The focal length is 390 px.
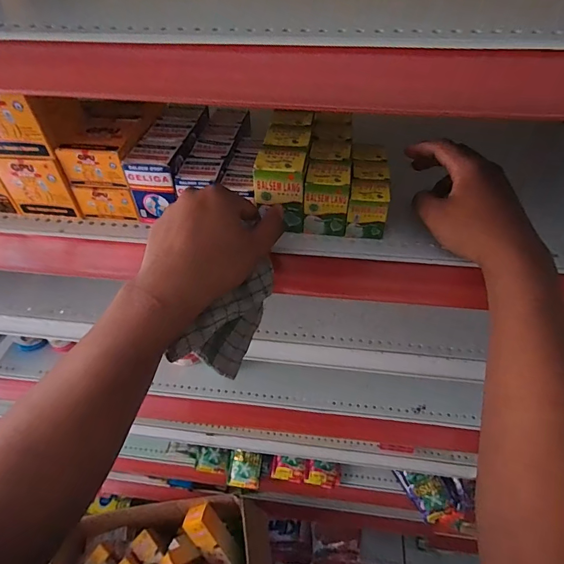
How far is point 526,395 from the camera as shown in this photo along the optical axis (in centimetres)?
28.1

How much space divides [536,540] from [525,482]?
1.29 inches

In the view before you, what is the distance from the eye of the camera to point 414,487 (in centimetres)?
82.8

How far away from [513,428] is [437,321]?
258 mm

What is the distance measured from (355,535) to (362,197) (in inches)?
48.03

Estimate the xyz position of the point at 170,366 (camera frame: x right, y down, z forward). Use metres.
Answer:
(-0.184, 0.138, 0.647)

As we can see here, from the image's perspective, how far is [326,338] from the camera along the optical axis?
1.708 feet

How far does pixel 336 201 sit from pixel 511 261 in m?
0.15

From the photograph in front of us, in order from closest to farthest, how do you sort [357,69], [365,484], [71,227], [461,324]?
[357,69] → [71,227] → [461,324] → [365,484]

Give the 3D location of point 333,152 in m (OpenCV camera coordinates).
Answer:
(0.052, -0.131, 0.396)

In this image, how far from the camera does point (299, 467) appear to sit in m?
0.87

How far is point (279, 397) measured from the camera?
63.1cm

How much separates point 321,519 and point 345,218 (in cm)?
116.9

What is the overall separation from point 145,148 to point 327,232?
19.8 cm

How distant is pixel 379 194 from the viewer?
0.36 m

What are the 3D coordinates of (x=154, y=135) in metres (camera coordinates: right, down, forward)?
(-0.130, -0.150, 0.403)

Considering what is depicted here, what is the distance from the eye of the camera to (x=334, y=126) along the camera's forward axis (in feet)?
1.43

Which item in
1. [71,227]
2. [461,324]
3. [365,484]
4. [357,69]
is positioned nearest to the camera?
[357,69]

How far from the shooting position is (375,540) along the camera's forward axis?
4.002 ft

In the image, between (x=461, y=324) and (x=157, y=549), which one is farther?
(x=157, y=549)

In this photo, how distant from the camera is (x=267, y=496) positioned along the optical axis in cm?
100.6

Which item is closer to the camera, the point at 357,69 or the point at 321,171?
the point at 357,69

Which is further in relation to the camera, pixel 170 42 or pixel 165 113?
pixel 165 113
